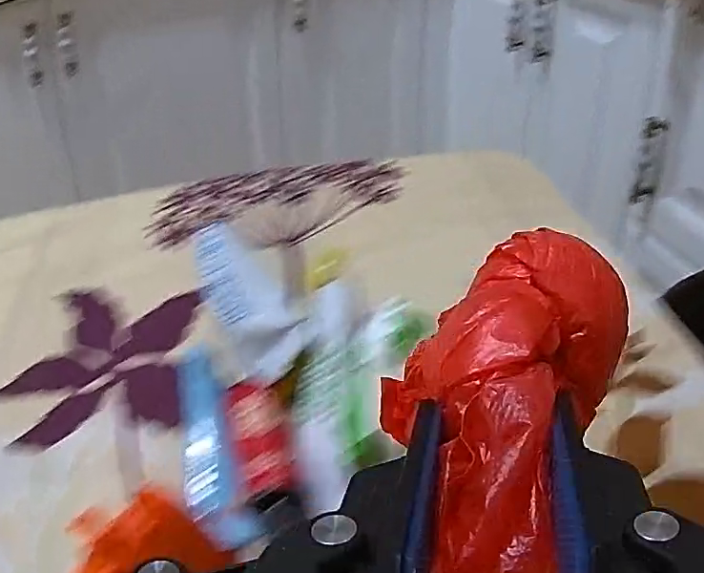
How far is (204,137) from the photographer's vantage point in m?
1.099

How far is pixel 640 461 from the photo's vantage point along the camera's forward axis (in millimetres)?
197

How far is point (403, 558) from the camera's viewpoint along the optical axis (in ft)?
0.246

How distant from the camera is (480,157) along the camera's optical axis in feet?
1.354

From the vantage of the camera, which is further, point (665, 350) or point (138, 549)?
point (665, 350)

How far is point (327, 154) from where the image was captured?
1205mm

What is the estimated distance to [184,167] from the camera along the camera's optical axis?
1123 mm

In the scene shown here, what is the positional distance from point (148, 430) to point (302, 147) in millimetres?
1003

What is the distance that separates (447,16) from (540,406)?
114.0 centimetres

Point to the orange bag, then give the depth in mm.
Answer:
[142, 539], 157 mm

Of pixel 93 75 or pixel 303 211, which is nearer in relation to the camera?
pixel 303 211

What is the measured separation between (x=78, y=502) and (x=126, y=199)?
24.7 cm

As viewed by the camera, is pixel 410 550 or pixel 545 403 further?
pixel 545 403

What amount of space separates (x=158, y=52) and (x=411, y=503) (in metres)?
1.064

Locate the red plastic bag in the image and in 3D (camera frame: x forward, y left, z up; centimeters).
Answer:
(519, 395), at (10.6, -3.1, -2.1)

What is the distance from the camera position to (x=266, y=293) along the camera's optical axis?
0.876 feet

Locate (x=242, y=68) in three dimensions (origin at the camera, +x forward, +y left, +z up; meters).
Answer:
(1.042, 0.221, 0.402)

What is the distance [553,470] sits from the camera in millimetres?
94

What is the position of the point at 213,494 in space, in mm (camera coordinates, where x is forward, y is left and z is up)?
(200, 53, -74)
